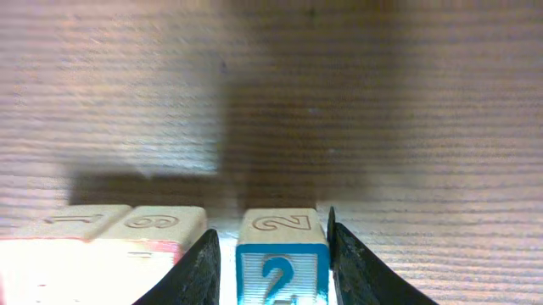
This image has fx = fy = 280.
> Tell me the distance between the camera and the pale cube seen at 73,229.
About 3.6 inches from the camera.
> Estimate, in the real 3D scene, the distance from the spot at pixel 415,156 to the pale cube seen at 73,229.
It's about 5.0 inches.
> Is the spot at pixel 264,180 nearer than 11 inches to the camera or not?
Yes
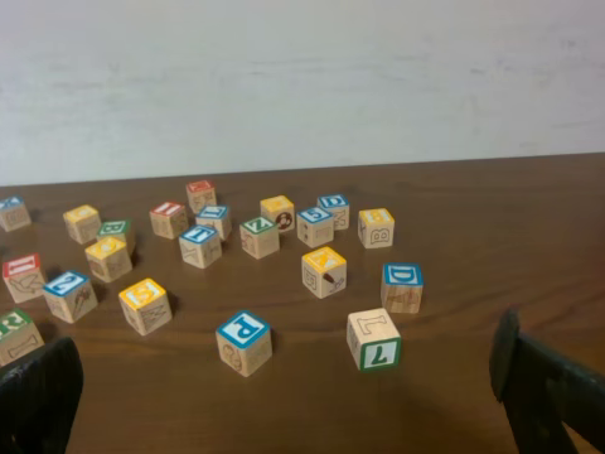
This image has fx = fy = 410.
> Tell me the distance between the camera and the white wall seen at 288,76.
About 22.1 inches from the camera.
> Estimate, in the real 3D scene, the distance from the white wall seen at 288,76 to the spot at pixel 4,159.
It's about 17.1 inches.
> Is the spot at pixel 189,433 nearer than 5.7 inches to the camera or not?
No
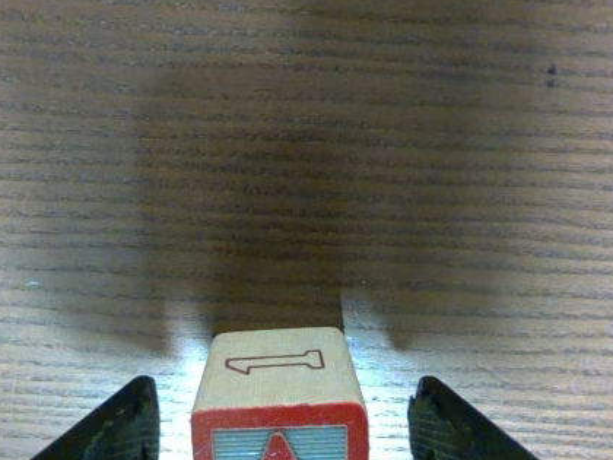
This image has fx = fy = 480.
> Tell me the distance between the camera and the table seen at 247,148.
About 3.8 inches from the camera.
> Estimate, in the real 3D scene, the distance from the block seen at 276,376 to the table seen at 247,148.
It's about 1.8 inches.
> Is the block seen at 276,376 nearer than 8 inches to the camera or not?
Yes
